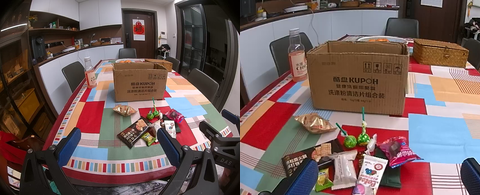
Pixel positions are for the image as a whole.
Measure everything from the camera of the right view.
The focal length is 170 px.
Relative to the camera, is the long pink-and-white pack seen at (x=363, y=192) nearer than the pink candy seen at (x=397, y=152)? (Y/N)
Y
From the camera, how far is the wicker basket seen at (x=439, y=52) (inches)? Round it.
The wicker basket seen at (x=439, y=52) sits about 28 inches away.
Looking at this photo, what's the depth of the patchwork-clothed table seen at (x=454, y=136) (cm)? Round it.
Its depth is about 33 centimeters.
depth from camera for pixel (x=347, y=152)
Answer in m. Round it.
Its depth is about 0.28 meters.
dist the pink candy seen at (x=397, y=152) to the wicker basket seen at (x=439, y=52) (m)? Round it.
They're about 0.60 meters apart.
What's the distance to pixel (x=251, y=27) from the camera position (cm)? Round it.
Roughly 95 centimeters from the viewpoint.
